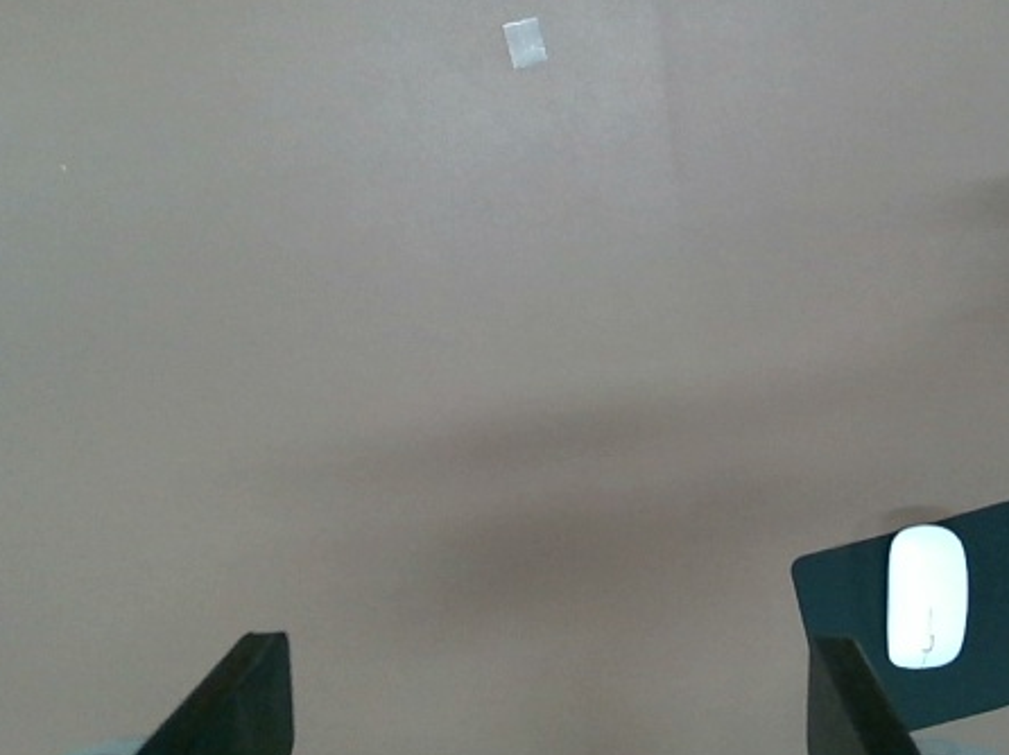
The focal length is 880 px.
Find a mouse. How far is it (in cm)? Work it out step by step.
Position in the image: (928, 557)
Edges: (887, 596), (967, 596)
Span in the image = 967 - 887 = 80 px
Physical span ≈ 6.0 cm
Depth = focal length · physical span / span in the image = 880 · 6.0 / 80 = 66.0 cm
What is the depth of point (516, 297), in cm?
62.2
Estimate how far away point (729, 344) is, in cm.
63.2
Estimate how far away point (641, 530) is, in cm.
64.8
